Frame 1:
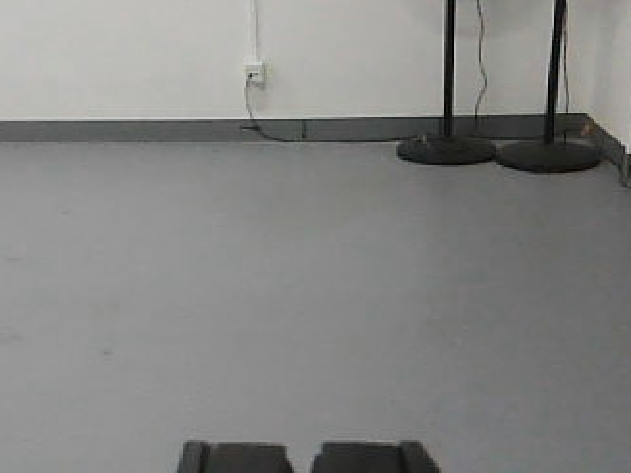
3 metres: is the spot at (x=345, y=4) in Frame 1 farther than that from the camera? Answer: yes
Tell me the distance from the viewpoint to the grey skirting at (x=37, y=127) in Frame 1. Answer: 4.13 metres
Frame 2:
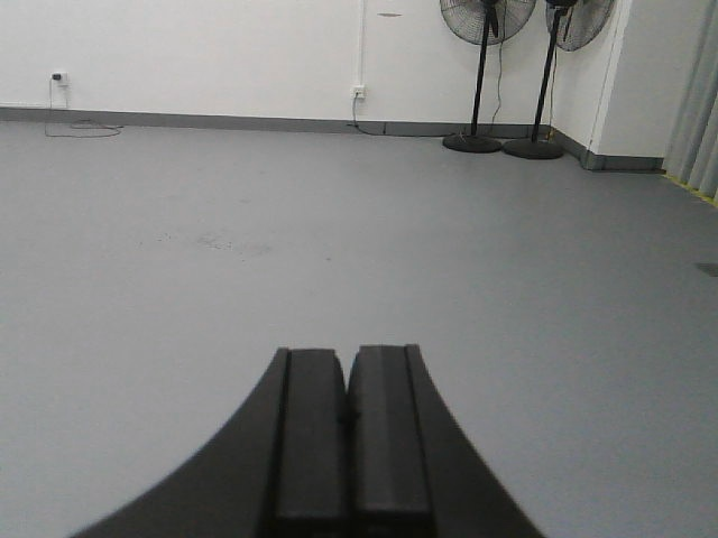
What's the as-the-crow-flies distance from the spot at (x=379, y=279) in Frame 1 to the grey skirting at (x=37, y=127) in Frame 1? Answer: 2.11 metres
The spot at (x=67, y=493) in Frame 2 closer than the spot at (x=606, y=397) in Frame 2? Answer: yes
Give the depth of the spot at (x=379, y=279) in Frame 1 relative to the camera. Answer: 2.62 metres
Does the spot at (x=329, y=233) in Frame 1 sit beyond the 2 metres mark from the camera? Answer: yes
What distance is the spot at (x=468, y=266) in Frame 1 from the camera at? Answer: 2.71 metres
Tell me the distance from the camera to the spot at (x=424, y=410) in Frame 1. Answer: 1.95 metres
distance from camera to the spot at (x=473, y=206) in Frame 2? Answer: 2.71 metres
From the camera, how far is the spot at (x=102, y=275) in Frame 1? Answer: 2.69 metres
